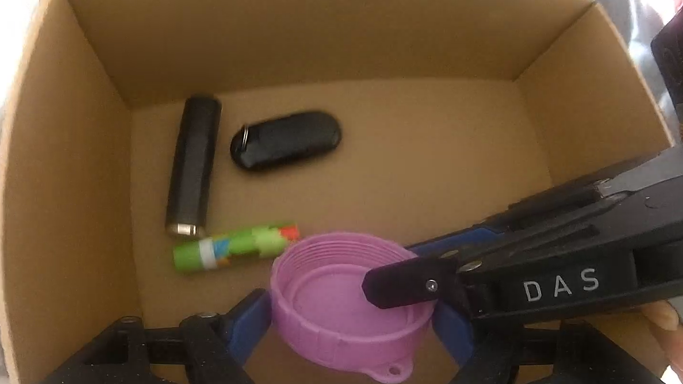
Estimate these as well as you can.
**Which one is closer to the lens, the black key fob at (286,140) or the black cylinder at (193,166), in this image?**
black cylinder

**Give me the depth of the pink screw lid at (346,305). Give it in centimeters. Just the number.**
15.1

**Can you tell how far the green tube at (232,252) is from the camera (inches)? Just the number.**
6.4

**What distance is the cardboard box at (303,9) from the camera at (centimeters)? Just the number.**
15.0

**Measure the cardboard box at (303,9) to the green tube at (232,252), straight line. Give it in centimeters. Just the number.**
12.1

